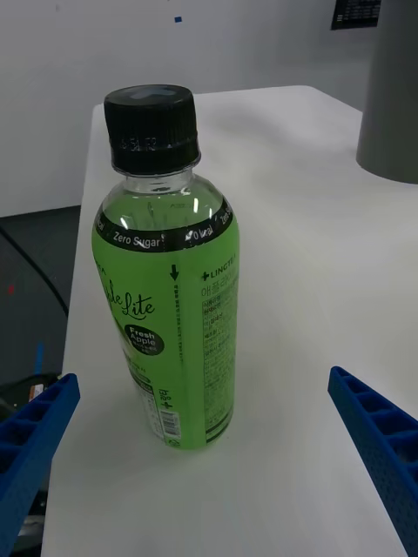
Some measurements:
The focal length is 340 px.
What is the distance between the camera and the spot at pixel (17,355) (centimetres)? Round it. approx. 123 centimetres
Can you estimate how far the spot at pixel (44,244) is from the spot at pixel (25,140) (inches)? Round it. approx. 21 inches
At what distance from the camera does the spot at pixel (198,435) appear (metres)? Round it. approx. 0.21 metres
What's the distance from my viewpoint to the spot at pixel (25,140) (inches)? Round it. approx. 67 inches
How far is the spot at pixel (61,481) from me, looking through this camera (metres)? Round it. approx. 0.21 metres
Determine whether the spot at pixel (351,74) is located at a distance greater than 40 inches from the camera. yes
